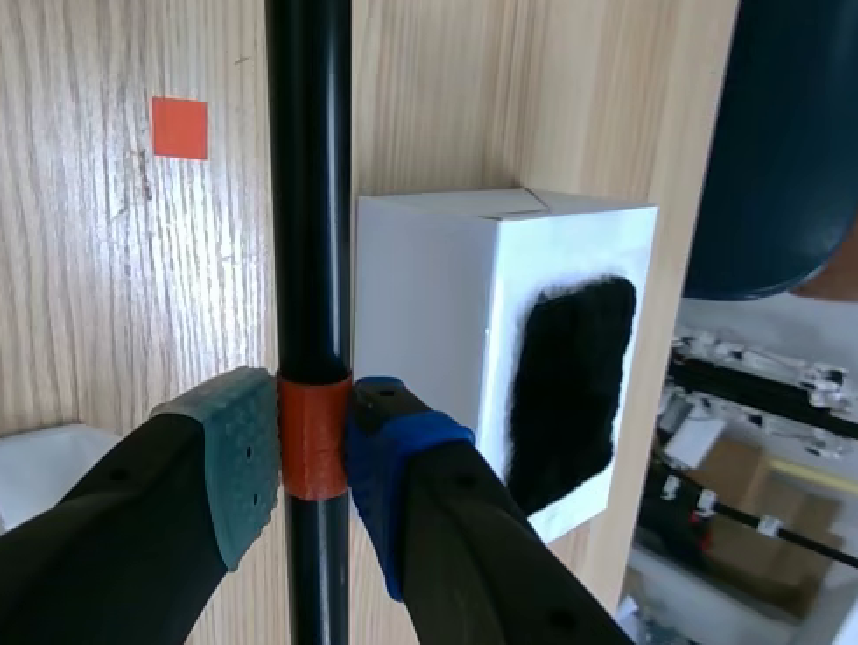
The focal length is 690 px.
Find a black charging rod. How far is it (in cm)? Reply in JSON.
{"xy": [310, 172], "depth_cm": 9.4}
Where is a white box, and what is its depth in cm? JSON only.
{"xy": [489, 312], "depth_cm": 24.2}
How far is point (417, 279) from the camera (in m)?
0.264
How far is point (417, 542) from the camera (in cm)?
9.1
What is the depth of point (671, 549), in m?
2.089
